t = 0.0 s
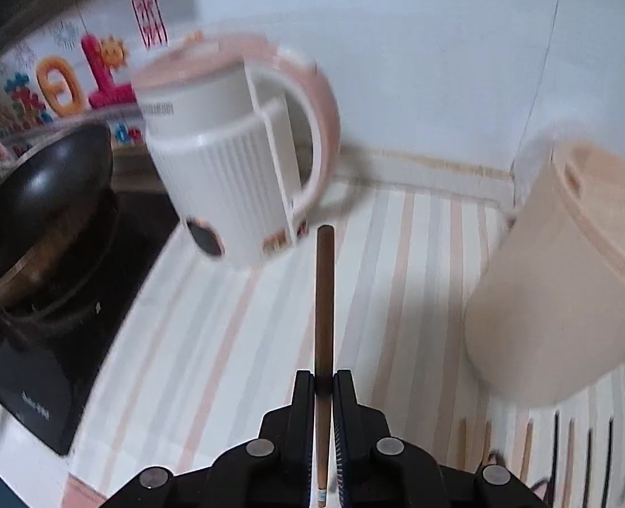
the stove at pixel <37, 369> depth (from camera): 33 cm
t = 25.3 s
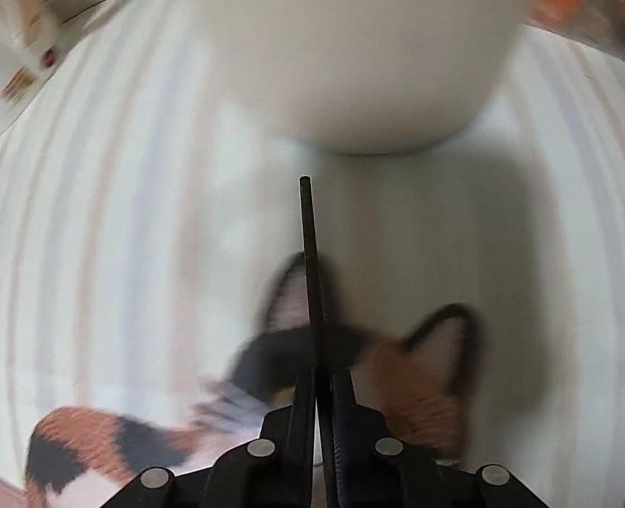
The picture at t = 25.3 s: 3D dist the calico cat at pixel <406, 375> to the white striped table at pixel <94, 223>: 19 cm
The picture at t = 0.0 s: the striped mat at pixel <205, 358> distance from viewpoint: 34 cm
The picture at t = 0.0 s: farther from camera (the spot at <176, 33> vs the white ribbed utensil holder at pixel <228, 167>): the spot at <176, 33>
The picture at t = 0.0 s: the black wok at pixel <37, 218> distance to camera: 42 cm
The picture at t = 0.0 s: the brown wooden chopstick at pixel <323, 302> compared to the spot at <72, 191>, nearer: the brown wooden chopstick at pixel <323, 302>
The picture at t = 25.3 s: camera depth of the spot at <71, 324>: 16 cm
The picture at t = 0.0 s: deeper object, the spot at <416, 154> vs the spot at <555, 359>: the spot at <416, 154>
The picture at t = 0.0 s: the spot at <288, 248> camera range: 41 cm
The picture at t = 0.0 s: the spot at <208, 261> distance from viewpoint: 42 cm
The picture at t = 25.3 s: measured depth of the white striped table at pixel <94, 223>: 18 cm
